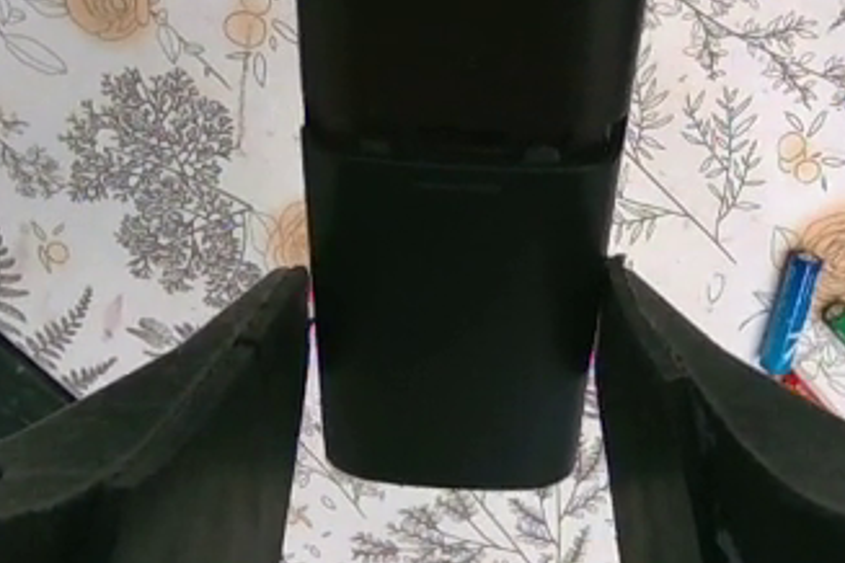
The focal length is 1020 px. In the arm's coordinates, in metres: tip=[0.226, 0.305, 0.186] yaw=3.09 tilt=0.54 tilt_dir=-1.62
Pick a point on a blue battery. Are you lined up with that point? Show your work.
Blue battery: pixel (789, 313)
Going straight down, the gripper lands at: (451, 289)
Offset right in the picture ≈ 0.110 m
Offset up in the picture ≈ -0.090 m
Picture right, in the arm's axes = (cos(yaw), sin(yaw)) = (cos(3.09), sin(3.09)) = (-0.999, 0.052)
Picture up, in the arm's axes = (-sin(yaw), cos(yaw)) = (-0.052, -0.999)
Move = offset right × picture right + offset up × picture up = 0.110 × (-0.999, 0.052) + (-0.090) × (-0.052, -0.999) = (-0.105, 0.096) m
Goal = tip + move = (0.226, 0.305) + (-0.105, 0.096) = (0.121, 0.401) m
Length of the move = √((-0.105)² + 0.096²) = 0.142 m
Lined up (within 0.02 m)? 0.142 ≥ 0.02, so no
